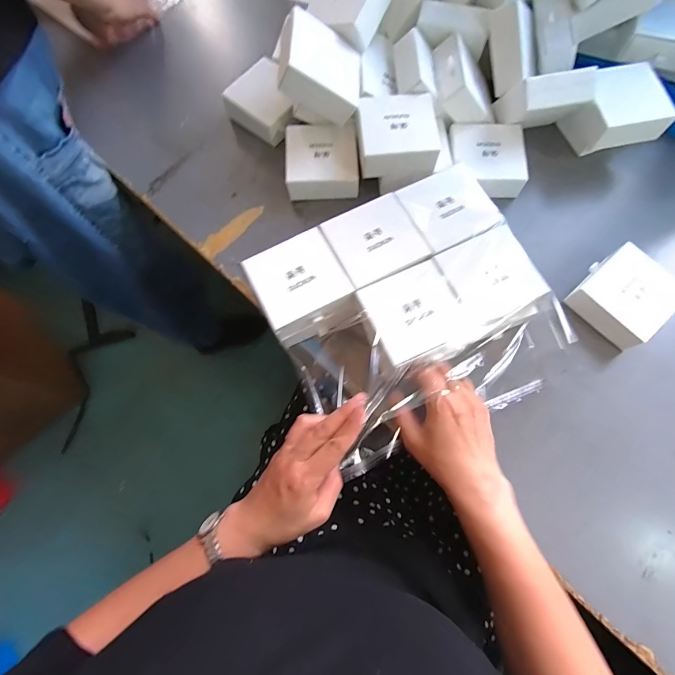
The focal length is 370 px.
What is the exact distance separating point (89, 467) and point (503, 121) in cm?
137.4

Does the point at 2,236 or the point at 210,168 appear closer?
the point at 2,236

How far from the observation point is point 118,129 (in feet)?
1.838

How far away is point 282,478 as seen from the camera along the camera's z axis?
313mm

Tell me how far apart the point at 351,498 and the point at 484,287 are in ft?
1.008

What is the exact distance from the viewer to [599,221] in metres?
0.499

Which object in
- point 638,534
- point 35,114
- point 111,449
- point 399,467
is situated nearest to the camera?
point 638,534

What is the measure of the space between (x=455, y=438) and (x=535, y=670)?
0.176 meters

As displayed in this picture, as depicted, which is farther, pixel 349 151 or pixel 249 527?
pixel 349 151

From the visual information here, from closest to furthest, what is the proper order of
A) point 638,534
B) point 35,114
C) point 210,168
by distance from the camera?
point 638,534
point 35,114
point 210,168

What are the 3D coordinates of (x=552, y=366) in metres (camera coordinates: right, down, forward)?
(0.253, 0.035, 0.420)

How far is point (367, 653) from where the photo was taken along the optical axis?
193mm

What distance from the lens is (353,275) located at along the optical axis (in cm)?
39.0

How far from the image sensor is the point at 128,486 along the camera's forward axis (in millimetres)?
1133

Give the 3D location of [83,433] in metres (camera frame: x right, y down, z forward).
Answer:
(-0.801, 0.306, 1.176)

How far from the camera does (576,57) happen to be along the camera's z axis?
18.78 inches

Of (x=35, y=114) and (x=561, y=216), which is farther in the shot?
(x=561, y=216)

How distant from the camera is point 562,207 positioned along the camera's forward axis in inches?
20.27

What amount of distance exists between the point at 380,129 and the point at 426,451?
0.378 metres

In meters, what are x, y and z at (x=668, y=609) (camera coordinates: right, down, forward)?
(0.349, 0.286, 0.365)

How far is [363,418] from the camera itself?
30.9cm

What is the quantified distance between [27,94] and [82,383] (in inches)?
42.28

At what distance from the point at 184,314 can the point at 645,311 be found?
89.0 cm
